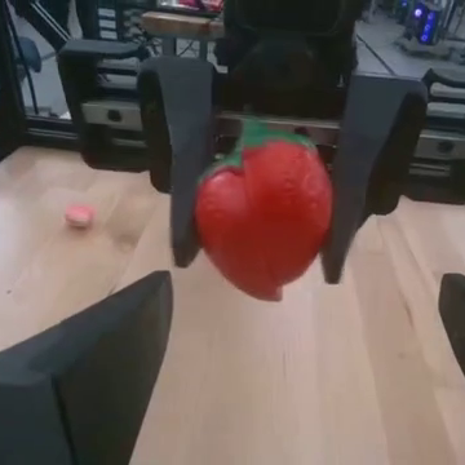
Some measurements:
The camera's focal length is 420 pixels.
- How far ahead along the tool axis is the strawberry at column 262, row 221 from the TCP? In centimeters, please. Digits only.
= 1.4
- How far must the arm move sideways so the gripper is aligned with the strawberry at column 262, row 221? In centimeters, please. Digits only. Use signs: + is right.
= -1.0
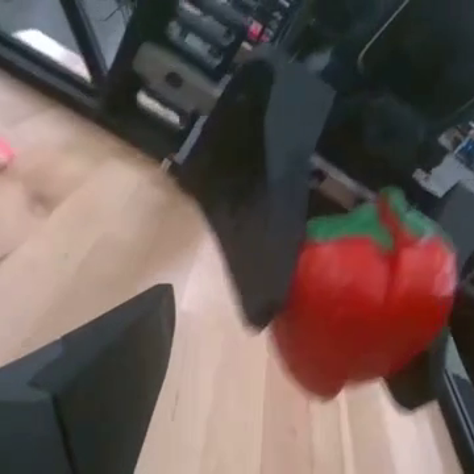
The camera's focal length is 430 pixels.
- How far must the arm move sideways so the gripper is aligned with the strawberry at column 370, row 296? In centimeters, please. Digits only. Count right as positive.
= 1.4
